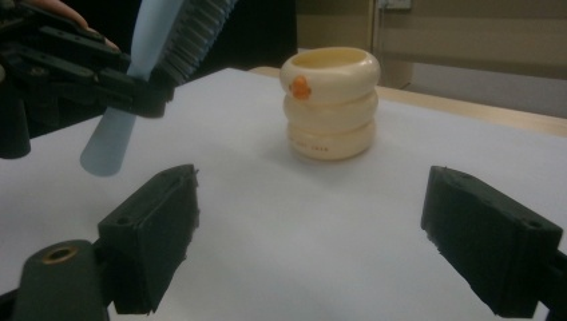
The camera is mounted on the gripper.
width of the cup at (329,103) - 9.8cm
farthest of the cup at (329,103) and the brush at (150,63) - the cup
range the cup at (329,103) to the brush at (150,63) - 16.4cm
